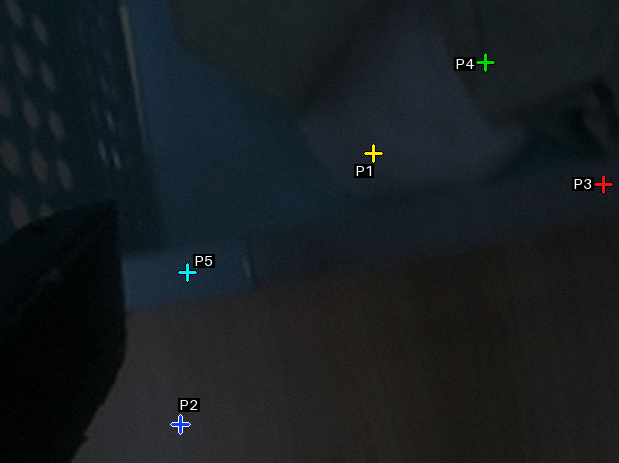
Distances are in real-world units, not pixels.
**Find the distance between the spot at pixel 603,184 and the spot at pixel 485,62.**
around 63 mm

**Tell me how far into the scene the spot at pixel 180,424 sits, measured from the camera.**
around 229 mm

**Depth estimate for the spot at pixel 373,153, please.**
around 207 mm

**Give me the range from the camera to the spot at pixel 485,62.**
around 197 mm

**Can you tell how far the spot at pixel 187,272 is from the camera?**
around 150 mm

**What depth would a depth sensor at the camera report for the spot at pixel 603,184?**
around 146 mm

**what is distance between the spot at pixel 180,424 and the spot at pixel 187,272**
around 95 mm

